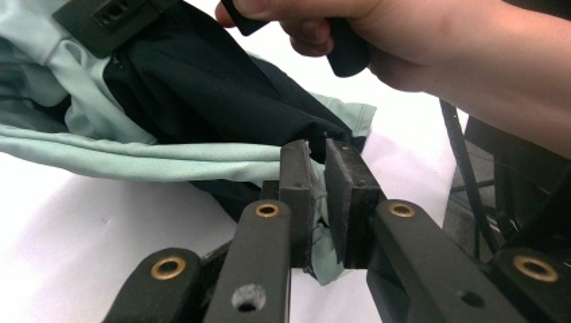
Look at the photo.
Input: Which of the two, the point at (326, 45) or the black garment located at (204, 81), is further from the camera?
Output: the point at (326, 45)
